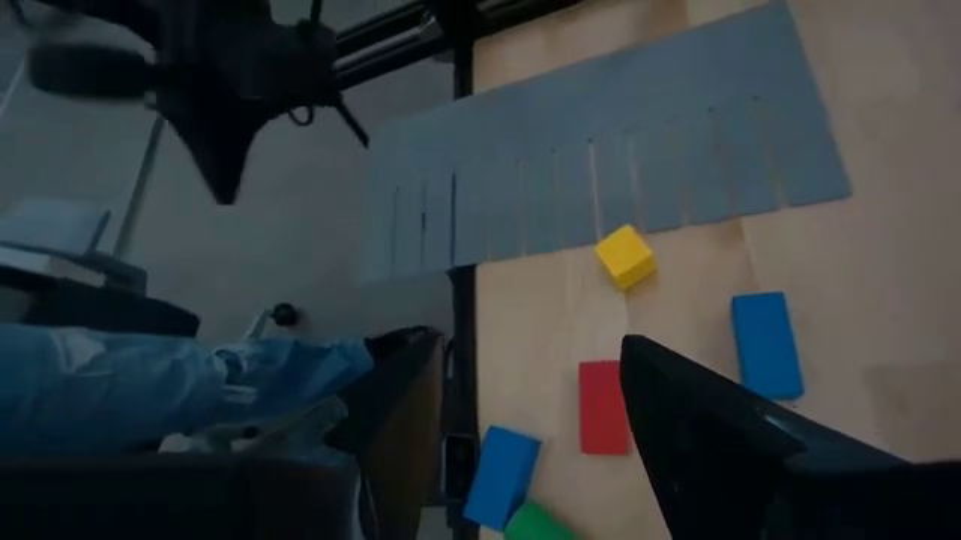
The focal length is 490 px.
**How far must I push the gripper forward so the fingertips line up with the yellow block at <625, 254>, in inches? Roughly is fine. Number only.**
9

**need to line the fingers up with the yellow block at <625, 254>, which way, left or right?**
right

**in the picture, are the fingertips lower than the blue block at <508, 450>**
no

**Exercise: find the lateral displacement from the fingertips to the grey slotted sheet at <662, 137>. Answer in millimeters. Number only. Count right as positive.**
130

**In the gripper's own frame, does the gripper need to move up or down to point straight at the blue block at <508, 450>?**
down

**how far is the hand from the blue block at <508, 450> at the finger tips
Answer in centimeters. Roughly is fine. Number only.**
23

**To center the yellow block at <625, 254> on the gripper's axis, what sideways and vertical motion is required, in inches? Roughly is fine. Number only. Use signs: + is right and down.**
[3, 2]

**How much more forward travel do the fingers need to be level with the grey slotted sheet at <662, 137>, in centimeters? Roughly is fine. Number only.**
30

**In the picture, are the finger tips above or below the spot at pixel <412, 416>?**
above

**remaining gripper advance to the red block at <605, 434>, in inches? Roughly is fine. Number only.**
6

